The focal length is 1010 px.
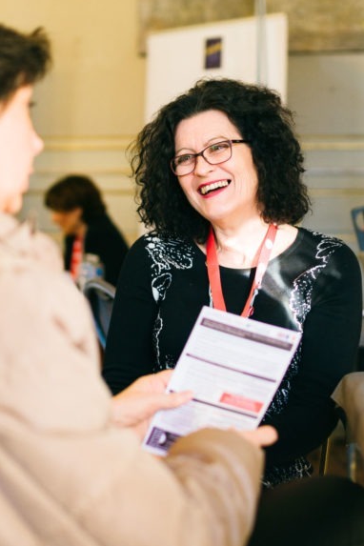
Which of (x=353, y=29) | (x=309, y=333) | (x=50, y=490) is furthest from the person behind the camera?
(x=353, y=29)

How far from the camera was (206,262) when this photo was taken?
221cm

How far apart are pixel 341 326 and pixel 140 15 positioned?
3.61 m

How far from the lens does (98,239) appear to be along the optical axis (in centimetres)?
498

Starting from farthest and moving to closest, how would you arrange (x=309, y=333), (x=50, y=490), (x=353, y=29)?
(x=353, y=29) → (x=309, y=333) → (x=50, y=490)

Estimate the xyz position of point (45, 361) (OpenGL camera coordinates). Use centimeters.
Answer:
(-13, -8, -98)

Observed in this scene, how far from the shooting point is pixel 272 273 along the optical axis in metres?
2.12

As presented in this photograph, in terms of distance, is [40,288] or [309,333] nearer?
[40,288]

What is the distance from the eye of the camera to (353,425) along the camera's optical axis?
1.72m

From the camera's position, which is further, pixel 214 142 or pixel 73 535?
pixel 214 142

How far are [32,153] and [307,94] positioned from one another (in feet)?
13.5

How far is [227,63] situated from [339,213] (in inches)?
41.1

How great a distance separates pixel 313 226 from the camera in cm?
526

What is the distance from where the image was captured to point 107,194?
5461 millimetres

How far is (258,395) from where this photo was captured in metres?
1.70

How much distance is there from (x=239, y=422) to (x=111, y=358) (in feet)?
1.83

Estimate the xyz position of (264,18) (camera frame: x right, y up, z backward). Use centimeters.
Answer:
(38, 118, -467)

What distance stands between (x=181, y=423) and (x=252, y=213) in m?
0.70

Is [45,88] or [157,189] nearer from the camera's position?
[157,189]

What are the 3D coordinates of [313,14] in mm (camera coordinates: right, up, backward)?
(676, 1332, -5163)

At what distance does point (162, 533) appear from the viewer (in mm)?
1005

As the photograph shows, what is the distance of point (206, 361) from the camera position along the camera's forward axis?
5.57ft

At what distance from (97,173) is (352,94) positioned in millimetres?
1418
